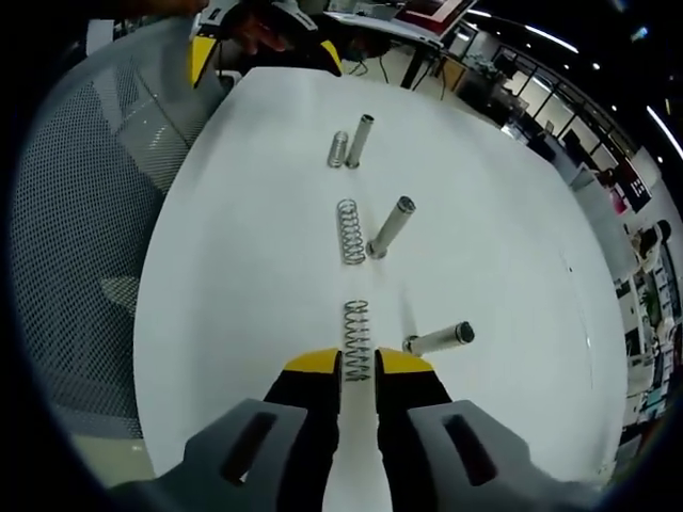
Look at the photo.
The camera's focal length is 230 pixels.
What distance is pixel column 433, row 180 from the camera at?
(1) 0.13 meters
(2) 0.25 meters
(2) 0.25 meters
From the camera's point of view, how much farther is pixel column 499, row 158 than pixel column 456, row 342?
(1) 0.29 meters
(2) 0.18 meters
(1) 0.29 meters
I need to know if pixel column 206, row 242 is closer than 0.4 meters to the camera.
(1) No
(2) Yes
(2) Yes
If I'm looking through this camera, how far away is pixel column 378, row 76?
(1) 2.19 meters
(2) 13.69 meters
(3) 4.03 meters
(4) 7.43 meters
(1) 2.19 meters
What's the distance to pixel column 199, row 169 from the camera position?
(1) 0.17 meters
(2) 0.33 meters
(1) 0.17 meters
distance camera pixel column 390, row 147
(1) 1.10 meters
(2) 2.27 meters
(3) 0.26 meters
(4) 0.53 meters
(3) 0.26 meters
